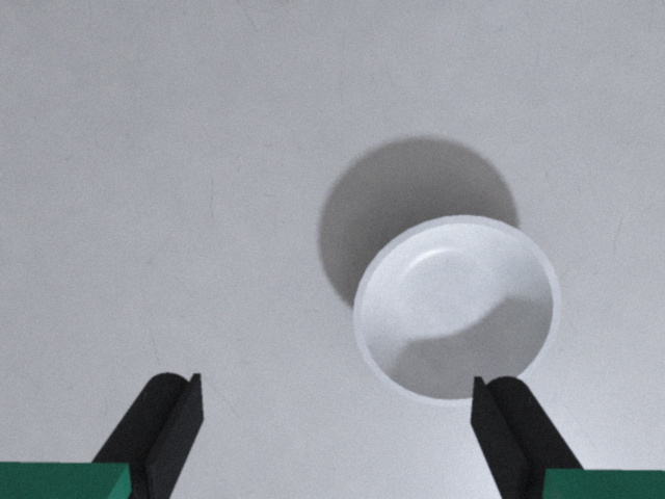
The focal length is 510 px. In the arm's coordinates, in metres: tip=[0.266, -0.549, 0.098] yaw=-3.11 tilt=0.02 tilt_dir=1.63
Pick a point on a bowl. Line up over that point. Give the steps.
Bowl: at (456, 308)
Going straight down, the gripper lands at: (337, 279)
Error right in the image ≈ 0.049 m
Error up in the image ≈ -0.011 m
Image right, in the arm's axes = (cos(yaw), sin(yaw)) = (cos(-3.11), sin(-3.11)) = (-1.000, -0.032)
Image up, in the arm's axes = (-sin(yaw), cos(yaw)) = (0.032, -1.000)
Move = error right × image right + error up × image up = 0.049 × (-1.000, -0.032) + (-0.011) × (0.032, -1.000) = (-0.049, 0.009) m
New position = tip + move = (0.266, -0.549) + (-0.049, 0.009) = (0.217, -0.540) m
Distance to move = √((-0.049)² + 0.009²) = 0.050 m
Lined up already (within 0.02 m)? 0.050 ≥ 0.02, so no
